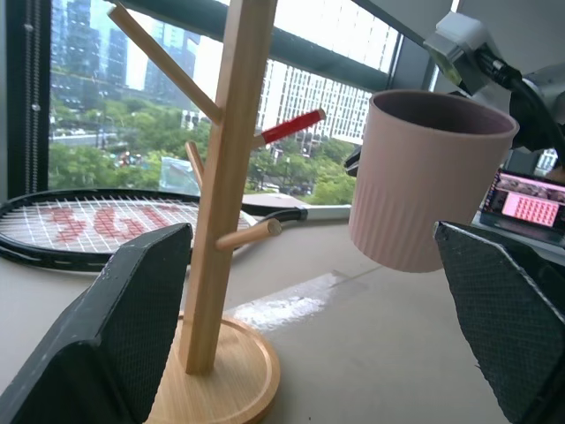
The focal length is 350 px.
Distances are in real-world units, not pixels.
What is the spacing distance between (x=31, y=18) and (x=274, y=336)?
554 mm

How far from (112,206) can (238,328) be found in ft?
0.980

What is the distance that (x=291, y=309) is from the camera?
36.4 cm

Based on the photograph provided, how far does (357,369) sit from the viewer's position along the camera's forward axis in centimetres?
28.6

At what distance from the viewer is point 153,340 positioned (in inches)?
2.86

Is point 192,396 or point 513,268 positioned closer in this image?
point 513,268

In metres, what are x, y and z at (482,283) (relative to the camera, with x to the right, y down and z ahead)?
(0.046, 0.016, 0.079)

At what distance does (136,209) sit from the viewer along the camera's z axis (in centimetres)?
50.0

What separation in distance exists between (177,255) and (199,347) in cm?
16.8

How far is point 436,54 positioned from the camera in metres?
0.300

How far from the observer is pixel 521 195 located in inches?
45.80

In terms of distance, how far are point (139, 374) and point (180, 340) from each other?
0.203 metres

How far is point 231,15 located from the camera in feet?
0.594

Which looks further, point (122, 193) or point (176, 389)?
point (122, 193)

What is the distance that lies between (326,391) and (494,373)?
8.04 inches

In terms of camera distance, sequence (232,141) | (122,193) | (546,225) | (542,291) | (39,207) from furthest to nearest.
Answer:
(546,225)
(122,193)
(39,207)
(232,141)
(542,291)

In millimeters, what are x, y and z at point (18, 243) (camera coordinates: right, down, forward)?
(-262, 30, 340)

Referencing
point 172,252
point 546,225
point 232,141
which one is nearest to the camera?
point 172,252

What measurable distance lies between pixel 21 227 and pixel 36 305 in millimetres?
141

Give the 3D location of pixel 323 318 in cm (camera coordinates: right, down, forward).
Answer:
(4.2, 10.8, 35.8)

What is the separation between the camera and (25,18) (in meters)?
0.505

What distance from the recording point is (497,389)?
73 millimetres

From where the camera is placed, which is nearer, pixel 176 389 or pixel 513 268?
pixel 513 268
